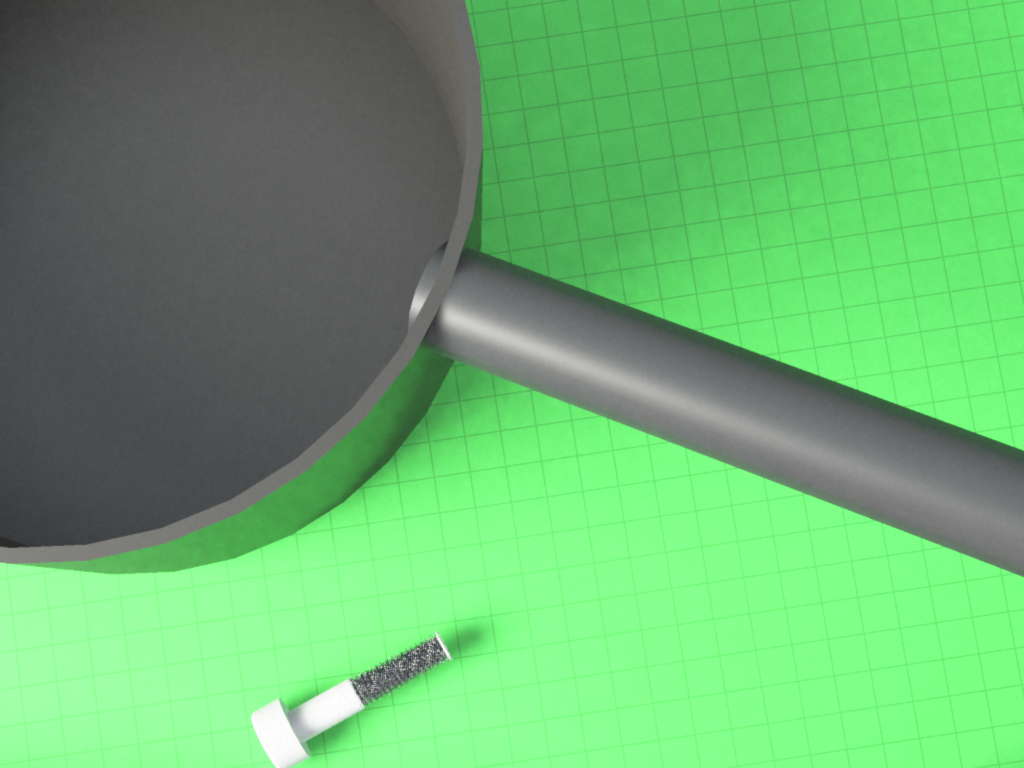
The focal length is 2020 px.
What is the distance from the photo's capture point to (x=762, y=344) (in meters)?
0.480

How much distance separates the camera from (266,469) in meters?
0.472

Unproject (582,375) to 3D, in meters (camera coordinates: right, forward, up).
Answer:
(0.013, 0.379, 0.002)

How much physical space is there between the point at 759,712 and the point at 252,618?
120mm

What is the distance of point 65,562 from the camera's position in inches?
15.07

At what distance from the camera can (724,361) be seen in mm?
375

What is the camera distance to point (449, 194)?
0.481m

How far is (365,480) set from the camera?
18.57 inches

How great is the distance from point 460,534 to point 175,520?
0.218ft

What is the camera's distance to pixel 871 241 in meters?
0.483

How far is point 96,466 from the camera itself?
0.473 m

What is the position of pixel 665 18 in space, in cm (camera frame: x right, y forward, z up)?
(3.7, 49.1, 8.9)

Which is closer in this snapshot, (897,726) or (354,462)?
(354,462)

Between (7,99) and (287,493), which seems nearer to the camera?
(287,493)

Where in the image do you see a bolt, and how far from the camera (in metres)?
[339, 702], 0.457 metres

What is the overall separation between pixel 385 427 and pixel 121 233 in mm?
99

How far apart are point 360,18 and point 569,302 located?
0.136 m
